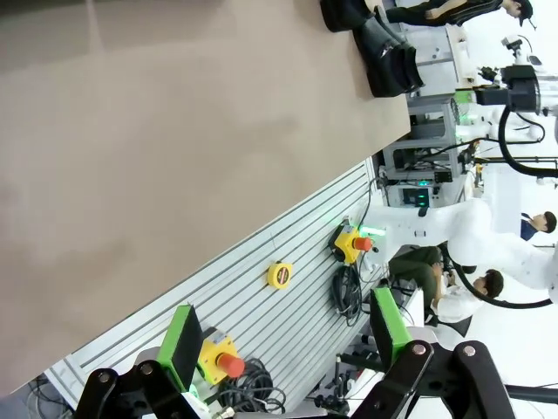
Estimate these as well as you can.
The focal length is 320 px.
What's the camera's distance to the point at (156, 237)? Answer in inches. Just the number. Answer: 14.0
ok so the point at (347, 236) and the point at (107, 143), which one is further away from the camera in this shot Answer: point at (347, 236)
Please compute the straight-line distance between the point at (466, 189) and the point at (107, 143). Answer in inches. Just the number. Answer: 115.5
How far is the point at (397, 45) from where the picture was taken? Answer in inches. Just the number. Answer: 26.1
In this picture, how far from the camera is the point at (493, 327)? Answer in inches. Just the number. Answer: 103.8
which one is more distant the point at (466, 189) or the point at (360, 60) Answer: point at (466, 189)
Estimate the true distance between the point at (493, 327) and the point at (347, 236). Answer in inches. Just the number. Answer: 115.0
